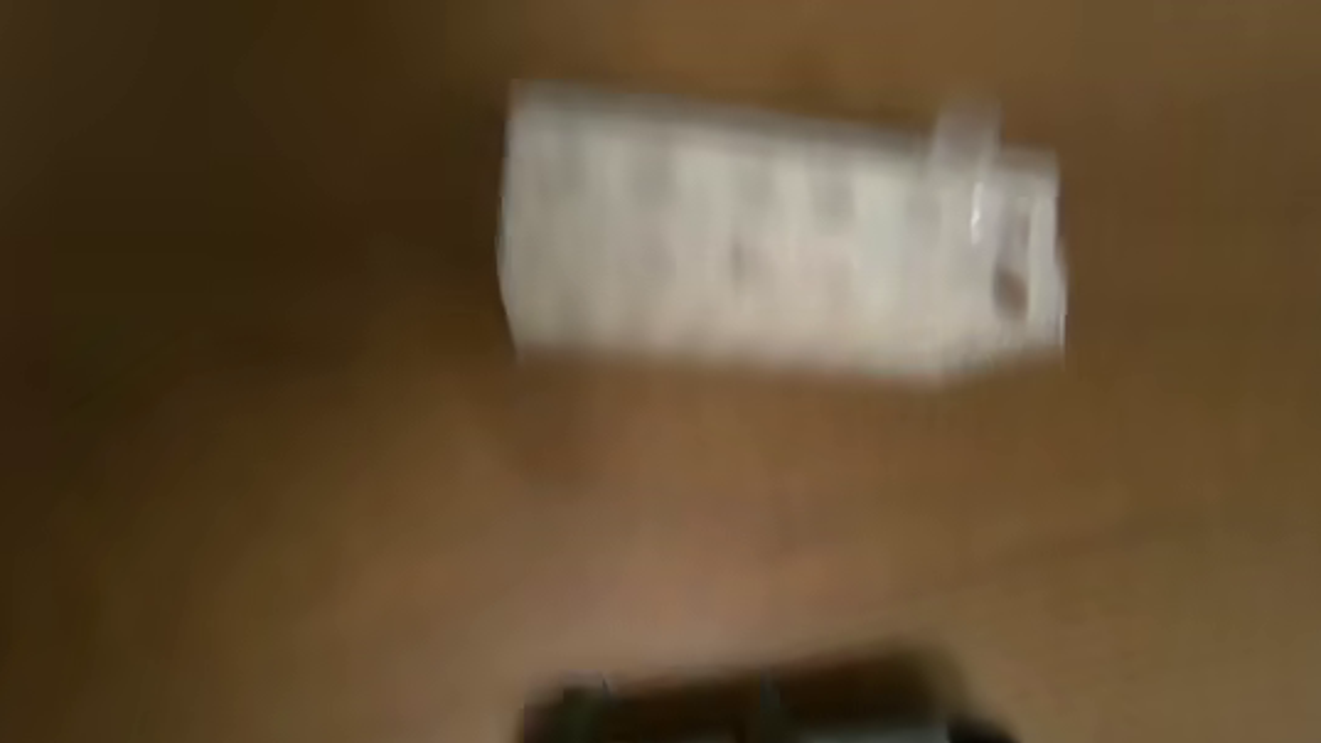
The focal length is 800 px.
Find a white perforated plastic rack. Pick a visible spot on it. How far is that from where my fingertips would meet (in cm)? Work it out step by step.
Where the fingertips would meet: pixel (668, 738), depth ≈ 9.7 cm
White perforated plastic rack: pixel (771, 259), depth ≈ 24.7 cm
Forward = object depth − fingertip depth = 24.7 − 9.7 = 15.0 cm
Right of the fingertips ≈ 3.2 cm
Down from the fingertips ≈ -9.3 cm
Distance = √(forward² + right² + down²) = √(15.0² + 3.2² + (-9.3)²) = 17.9 cm
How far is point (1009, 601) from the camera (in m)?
0.34
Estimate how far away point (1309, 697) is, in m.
0.36
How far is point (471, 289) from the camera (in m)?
0.32
